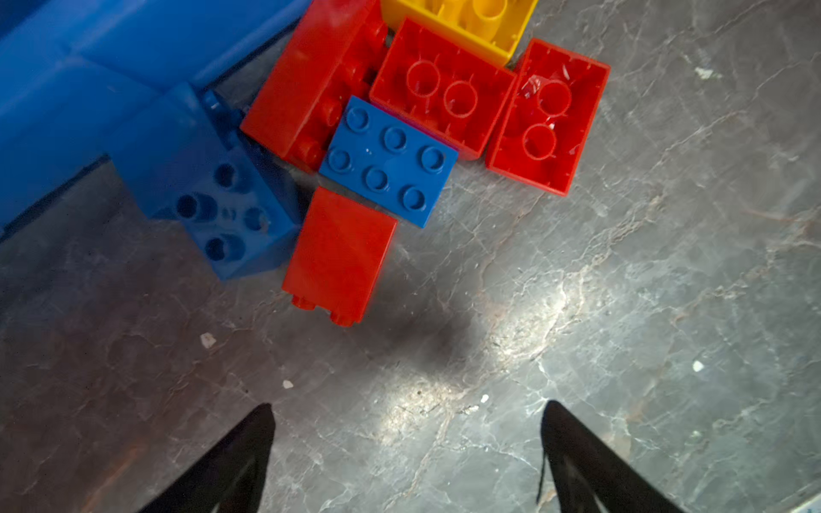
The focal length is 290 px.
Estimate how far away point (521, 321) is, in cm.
13.6
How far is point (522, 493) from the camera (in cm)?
14.1
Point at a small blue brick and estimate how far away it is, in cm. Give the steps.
Location: (386, 161)
Opposite edges: (335, 133), (441, 190)
Size in pixels = √((441 - 335)² + (190 - 133)²) = 120 px
Actual size ≈ 4.6 cm
Distance = focal length × actual size / size in pixels = 290 × 4.6 / 120 = 11.1 cm
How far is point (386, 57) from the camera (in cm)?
10.7
